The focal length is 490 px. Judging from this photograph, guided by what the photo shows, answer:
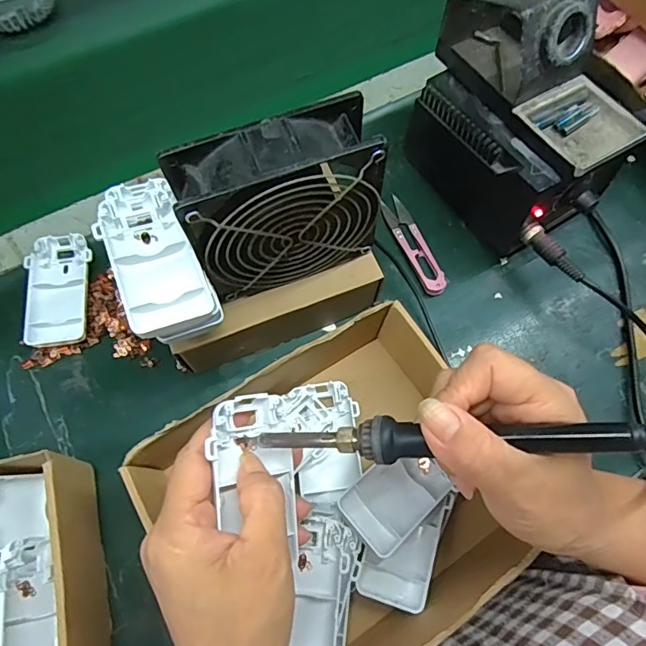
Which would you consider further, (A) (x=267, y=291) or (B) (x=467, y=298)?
(B) (x=467, y=298)

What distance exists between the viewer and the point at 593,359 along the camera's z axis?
0.401 metres

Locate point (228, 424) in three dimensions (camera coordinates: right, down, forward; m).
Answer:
(-0.049, 0.052, 0.253)

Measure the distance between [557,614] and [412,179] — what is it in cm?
35.4

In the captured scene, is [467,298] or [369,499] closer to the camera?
[369,499]

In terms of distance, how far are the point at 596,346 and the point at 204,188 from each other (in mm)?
336

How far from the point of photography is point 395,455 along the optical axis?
9.07 inches

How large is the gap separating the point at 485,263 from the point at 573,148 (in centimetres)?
11.5

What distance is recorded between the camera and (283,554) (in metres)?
0.228

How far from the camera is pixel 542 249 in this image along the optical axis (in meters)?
0.395

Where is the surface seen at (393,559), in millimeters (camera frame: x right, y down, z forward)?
(47, 159, 330)

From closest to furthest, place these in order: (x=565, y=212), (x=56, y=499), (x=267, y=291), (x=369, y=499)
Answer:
(x=56, y=499)
(x=369, y=499)
(x=267, y=291)
(x=565, y=212)

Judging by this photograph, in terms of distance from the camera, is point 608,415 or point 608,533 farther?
point 608,415

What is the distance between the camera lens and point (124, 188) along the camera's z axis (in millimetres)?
315

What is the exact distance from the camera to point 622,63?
51.6 centimetres

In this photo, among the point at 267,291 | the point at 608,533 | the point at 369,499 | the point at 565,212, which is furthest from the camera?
the point at 565,212

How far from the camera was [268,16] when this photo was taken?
23.05 inches

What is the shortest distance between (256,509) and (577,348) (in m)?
0.304

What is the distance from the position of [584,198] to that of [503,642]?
315 mm

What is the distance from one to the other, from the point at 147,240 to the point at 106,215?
0.027 metres

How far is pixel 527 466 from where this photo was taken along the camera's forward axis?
8.47 inches

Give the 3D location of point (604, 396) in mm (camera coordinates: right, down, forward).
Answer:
(226, 59, 393)

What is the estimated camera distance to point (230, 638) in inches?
8.33
